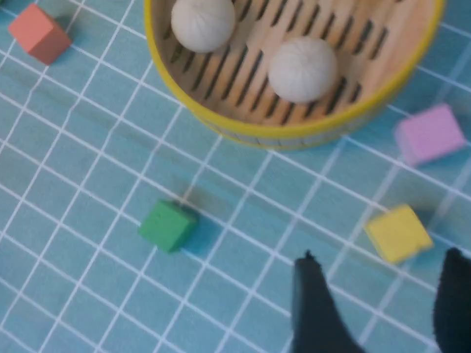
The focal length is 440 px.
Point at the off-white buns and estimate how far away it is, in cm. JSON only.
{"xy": [303, 68], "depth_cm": 32.4}
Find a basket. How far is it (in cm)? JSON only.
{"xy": [273, 130], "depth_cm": 32.7}
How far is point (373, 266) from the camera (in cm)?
36.7
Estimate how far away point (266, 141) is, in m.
0.353
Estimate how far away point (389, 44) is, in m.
0.331
